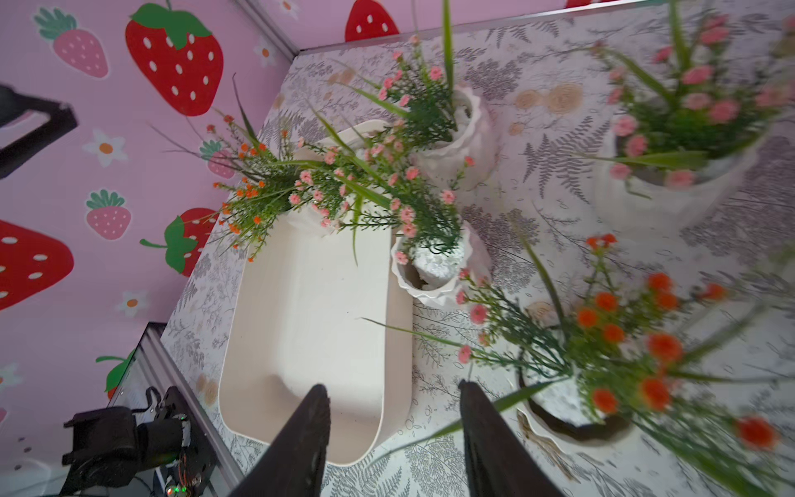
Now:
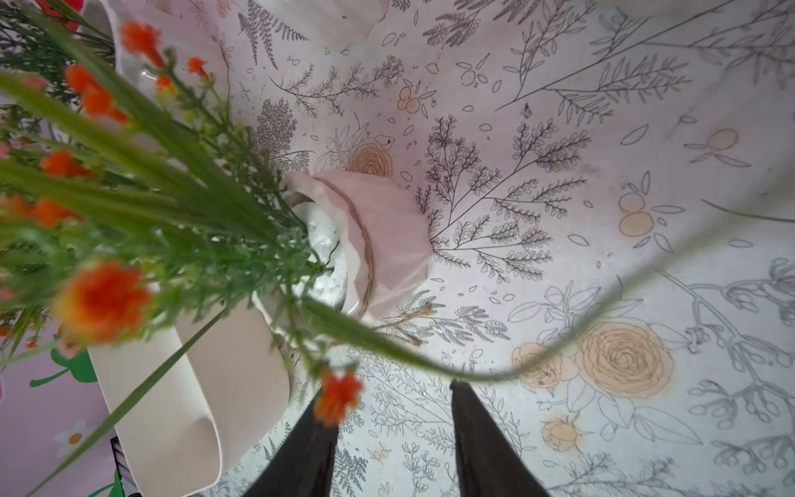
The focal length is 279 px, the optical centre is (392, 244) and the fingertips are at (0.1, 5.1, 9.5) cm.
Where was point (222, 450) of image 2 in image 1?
[378, 439]
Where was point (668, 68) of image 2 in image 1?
out of view
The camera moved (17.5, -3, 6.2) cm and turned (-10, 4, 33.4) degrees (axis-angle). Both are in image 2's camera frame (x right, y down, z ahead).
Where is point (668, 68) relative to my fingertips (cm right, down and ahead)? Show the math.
Same point in image 1: out of view, so can't triangulate
Depth by eye ≈ 12.3 cm
Right of the camera ≈ 12.2 cm
Down from the camera ≈ -7.3 cm
From the fingertips = (right, down, depth) − fingertips = (12.2, -7.3, 12.3) − (0.1, 5.1, 9.5) = (12.1, -12.4, 2.8) cm
Would the fingertips close on that exact spot? no
